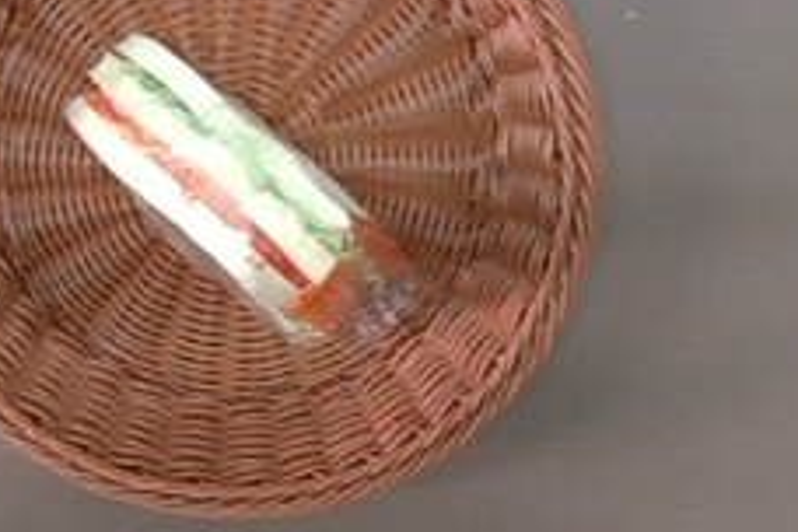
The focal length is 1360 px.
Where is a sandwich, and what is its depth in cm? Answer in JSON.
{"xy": [292, 239], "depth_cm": 48.2}
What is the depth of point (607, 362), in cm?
61.8
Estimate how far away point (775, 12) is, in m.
0.582
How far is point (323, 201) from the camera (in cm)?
48.9
